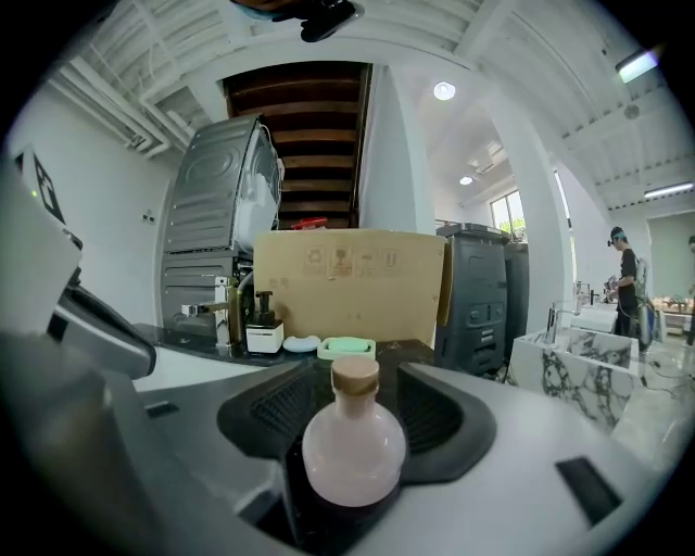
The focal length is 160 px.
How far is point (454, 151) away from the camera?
182.6 cm

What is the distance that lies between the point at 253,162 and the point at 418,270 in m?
0.970

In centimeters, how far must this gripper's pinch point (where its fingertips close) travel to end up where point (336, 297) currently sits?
28.7

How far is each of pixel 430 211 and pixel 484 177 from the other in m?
3.172

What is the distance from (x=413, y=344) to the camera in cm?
39.7

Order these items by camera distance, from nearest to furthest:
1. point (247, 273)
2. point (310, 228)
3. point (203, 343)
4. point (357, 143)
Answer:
point (203, 343) < point (310, 228) < point (247, 273) < point (357, 143)

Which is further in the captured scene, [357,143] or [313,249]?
[357,143]

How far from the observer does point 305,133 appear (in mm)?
1246

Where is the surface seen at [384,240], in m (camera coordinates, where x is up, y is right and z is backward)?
(0.100, 0.084, -0.382)

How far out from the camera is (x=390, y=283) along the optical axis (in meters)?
0.398

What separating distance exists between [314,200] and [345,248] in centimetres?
188.2

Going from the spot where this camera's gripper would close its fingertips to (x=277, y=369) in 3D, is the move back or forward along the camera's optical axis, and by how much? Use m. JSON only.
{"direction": "back", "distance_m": 0.032}

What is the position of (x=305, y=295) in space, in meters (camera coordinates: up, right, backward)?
(-0.033, -0.107, -0.389)

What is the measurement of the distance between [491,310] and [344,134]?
190.7 centimetres

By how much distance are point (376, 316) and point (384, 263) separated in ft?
0.443

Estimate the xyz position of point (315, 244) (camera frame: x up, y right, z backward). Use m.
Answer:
(0.088, -0.081, -0.375)

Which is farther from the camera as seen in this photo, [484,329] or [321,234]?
[484,329]

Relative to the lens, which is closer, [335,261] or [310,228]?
[335,261]

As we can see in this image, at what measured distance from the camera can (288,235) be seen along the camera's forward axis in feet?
1.224

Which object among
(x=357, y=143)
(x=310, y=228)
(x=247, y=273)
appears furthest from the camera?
(x=357, y=143)

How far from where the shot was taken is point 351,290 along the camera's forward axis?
392mm

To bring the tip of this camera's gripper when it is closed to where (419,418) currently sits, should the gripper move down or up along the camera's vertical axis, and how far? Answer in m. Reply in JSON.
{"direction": "down", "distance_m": 0.018}

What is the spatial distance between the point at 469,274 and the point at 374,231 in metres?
0.681

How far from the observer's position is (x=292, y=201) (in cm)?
190.2

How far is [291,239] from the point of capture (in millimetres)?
374

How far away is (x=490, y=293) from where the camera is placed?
0.761 m

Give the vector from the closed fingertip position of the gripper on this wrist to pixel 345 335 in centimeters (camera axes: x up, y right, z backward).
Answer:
(-8.2, -0.3, -30.0)
